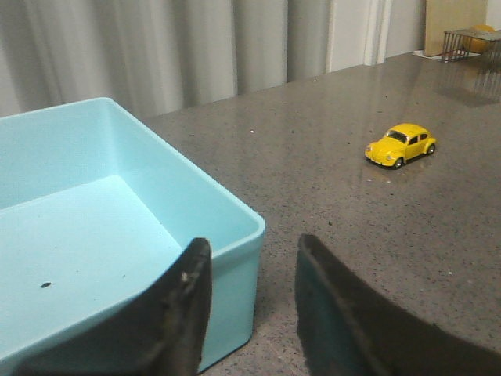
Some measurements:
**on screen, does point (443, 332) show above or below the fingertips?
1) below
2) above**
1) below

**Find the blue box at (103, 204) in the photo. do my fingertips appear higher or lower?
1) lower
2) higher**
1) lower

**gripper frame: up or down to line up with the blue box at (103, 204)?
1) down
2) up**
1) down

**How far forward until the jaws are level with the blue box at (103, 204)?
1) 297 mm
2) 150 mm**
1) 297 mm

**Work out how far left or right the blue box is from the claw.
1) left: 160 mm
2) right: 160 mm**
1) left: 160 mm

